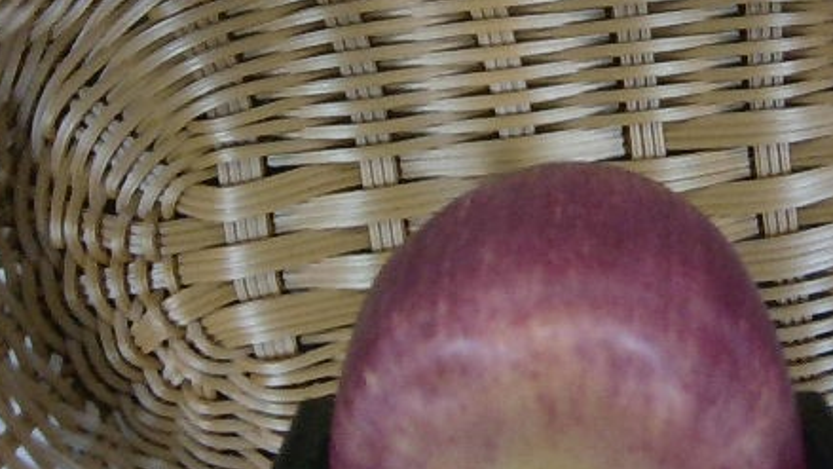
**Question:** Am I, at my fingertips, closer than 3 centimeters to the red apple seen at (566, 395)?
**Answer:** No

